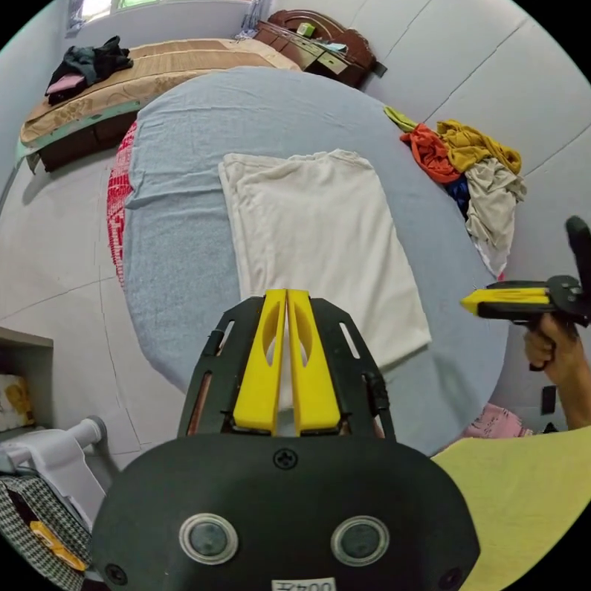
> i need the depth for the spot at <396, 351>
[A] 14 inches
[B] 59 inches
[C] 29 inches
A
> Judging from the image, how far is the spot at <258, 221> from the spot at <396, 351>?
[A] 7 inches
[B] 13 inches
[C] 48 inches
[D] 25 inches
B
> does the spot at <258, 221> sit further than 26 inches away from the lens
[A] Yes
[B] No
B
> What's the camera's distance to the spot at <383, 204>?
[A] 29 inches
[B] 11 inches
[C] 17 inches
C
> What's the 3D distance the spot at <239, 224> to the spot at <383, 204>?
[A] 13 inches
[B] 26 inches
A
